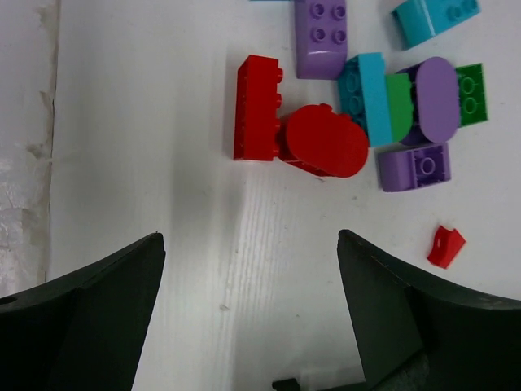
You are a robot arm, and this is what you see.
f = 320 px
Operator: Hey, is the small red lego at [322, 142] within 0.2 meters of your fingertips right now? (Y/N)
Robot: Y
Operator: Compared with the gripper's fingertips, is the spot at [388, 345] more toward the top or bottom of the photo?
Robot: bottom
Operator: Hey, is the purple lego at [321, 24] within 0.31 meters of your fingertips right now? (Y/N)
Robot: Y
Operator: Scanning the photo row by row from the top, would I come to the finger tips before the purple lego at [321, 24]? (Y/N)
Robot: N
